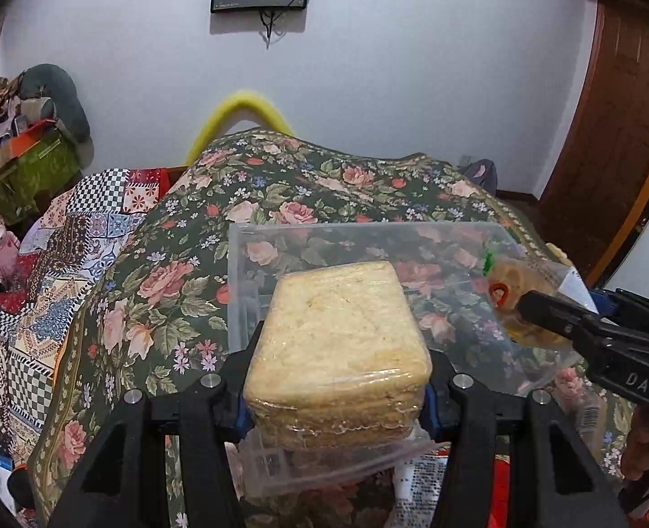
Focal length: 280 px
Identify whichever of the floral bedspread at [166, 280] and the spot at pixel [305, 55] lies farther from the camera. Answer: Looks like the spot at pixel [305, 55].
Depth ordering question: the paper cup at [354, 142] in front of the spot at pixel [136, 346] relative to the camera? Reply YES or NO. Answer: No paper cup in view, so I can't say.
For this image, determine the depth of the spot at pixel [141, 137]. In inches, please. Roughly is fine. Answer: 42 inches, roughly.
